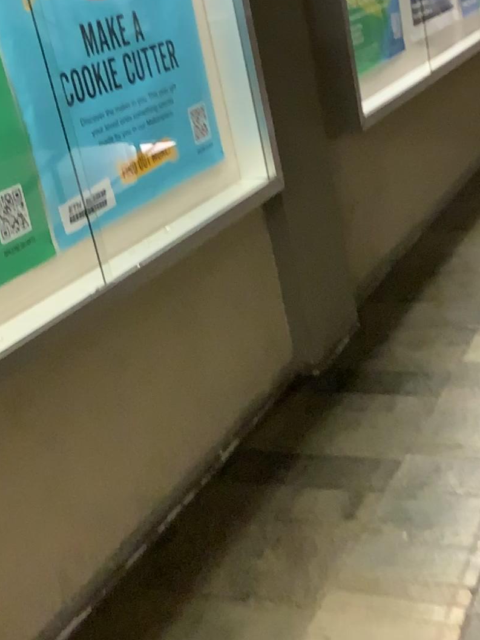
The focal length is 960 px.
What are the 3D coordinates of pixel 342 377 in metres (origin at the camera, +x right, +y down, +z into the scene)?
(0.36, 0.20, 3.38)

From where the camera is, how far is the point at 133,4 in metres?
2.56

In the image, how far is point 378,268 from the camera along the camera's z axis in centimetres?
410

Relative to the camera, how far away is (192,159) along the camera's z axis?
2798mm

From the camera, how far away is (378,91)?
404 centimetres

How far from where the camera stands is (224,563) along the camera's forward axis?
2.50m

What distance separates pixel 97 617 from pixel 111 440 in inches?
17.0

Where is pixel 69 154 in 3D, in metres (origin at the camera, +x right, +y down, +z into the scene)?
(-0.41, -0.40, 2.32)

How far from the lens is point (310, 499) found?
2.69 m

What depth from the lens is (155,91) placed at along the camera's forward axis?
8.57 ft

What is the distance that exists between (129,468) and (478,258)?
217 cm

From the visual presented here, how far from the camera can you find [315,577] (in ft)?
7.74

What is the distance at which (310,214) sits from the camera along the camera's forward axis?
11.0ft

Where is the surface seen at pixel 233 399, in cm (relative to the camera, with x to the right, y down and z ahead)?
(-2, 25, 307)

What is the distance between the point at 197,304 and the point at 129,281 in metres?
0.44
